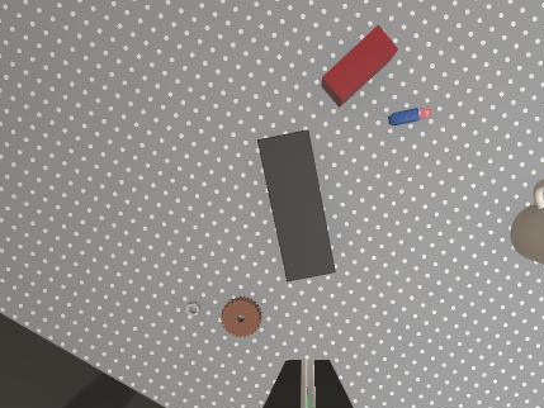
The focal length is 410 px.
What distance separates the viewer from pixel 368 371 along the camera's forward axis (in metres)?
0.526

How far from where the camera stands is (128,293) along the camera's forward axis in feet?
1.800

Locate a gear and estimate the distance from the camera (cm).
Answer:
(237,322), 52.2 cm

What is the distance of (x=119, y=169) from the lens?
53.9 centimetres

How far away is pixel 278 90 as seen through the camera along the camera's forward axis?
0.516 metres

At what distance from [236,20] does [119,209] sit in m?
0.270

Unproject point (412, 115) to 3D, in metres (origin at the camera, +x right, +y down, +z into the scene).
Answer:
(0.167, -0.103, 0.489)

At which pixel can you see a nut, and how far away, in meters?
(190, 312), 0.536 meters

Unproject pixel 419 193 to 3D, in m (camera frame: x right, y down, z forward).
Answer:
(0.185, -0.013, 0.507)

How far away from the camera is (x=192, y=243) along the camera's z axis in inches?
21.14

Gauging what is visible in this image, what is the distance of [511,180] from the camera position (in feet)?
1.626

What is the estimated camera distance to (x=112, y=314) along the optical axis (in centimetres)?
55.3

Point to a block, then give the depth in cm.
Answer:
(297,204), 43.5 cm

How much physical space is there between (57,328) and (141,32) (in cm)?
39.1

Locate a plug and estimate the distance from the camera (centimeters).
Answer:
(408, 115), 48.9 centimeters

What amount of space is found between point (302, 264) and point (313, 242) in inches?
1.04

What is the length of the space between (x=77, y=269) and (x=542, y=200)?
0.581m

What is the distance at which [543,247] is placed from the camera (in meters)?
0.426
